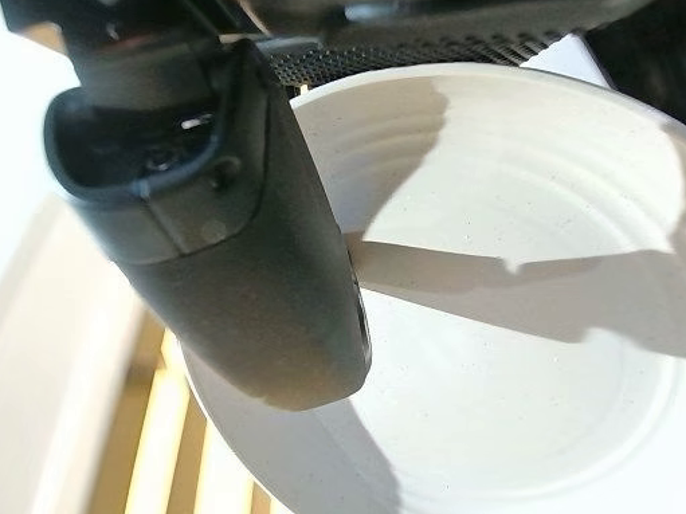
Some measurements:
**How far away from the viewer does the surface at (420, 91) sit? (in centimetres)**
roughly 10 cm

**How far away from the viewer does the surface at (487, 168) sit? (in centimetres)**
roughly 12 cm

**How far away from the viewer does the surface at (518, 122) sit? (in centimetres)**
roughly 10 cm

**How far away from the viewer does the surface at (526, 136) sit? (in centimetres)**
roughly 11 cm

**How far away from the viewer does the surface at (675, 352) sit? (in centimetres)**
roughly 12 cm

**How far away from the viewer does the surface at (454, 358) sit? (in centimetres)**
roughly 15 cm

